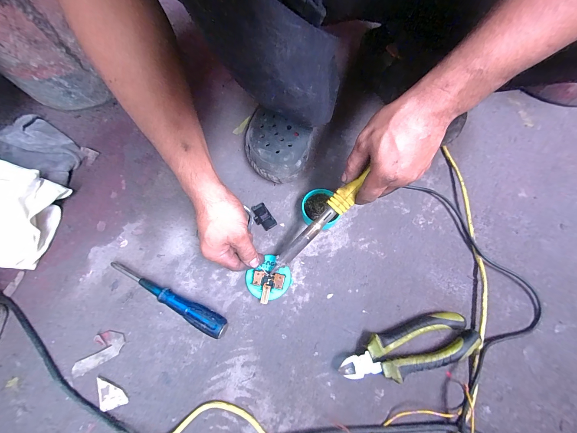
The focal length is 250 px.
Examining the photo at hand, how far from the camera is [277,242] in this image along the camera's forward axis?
388mm

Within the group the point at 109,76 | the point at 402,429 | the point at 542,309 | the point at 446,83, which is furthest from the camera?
the point at 542,309

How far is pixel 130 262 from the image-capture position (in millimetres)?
376

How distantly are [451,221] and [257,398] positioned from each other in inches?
15.03

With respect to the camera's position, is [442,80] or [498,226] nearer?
[442,80]

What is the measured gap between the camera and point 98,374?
0.32 meters

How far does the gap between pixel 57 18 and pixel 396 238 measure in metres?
0.60

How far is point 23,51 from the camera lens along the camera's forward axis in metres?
0.38

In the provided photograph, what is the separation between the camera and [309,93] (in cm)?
28.8

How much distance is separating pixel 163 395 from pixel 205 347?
7.2cm

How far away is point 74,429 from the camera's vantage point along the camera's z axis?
30.4 cm

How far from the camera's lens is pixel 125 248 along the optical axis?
1.269 feet

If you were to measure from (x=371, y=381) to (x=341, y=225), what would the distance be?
0.699ft

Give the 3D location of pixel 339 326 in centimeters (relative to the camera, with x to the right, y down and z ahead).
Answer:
(7.1, 15.1, 34.3)

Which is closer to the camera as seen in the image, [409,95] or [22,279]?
[409,95]

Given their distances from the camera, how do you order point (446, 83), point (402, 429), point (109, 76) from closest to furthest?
point (446, 83) → point (109, 76) → point (402, 429)

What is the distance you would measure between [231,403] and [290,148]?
35.8cm

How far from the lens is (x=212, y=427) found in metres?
0.30

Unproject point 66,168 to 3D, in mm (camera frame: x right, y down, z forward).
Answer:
(-388, -83, 434)

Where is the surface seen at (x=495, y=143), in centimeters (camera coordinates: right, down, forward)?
(37.9, -13.4, 45.4)

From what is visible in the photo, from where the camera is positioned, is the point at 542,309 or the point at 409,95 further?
the point at 542,309

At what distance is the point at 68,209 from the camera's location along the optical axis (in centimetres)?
41.2

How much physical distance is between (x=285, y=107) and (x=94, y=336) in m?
0.40
